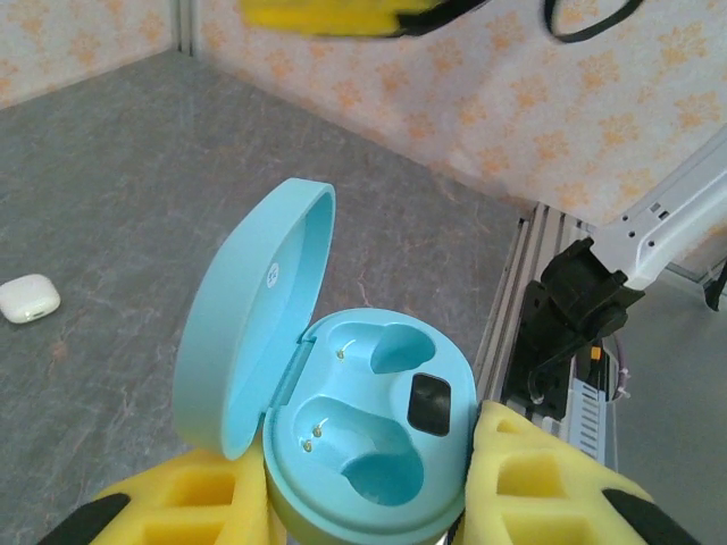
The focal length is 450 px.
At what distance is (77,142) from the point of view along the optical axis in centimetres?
59.2

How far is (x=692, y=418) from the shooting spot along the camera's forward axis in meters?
0.529

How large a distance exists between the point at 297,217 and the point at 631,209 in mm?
437

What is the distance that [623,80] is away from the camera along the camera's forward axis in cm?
61.7

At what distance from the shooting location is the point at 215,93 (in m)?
0.759

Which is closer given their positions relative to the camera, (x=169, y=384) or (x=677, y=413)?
(x=169, y=384)

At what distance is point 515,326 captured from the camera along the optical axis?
56.3 cm

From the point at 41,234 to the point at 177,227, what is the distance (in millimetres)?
139

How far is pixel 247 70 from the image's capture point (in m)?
0.855

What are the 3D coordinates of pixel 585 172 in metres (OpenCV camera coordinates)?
(0.366, -0.163, 0.713)

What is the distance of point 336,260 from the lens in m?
0.565

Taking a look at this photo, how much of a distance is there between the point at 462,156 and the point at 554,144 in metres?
0.149

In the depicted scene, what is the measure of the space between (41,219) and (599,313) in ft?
1.976

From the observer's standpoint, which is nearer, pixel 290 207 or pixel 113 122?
pixel 290 207

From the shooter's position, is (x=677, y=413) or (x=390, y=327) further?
(x=677, y=413)

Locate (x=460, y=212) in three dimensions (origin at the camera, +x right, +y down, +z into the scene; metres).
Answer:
(0.160, -0.095, 0.696)

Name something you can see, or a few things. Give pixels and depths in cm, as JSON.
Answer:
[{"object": "open charging case", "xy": [364, 432], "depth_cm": 8.4}]

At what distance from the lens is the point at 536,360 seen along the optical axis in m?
0.520
